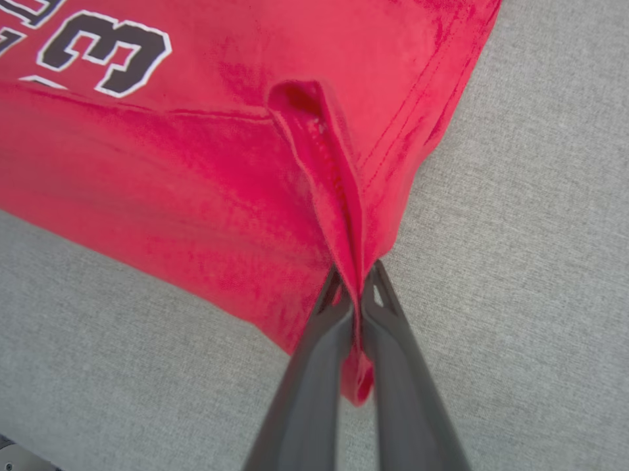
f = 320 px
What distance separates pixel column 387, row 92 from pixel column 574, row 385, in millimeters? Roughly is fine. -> Roughly 172 mm.
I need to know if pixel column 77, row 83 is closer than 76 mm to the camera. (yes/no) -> no
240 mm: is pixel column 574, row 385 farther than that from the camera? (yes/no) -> no
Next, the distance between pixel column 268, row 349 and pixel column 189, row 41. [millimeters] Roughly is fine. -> I'd say 171 mm.
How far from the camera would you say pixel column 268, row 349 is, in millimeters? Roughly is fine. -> Close to 162 mm.
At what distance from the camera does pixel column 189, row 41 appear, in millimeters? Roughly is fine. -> About 180 mm.
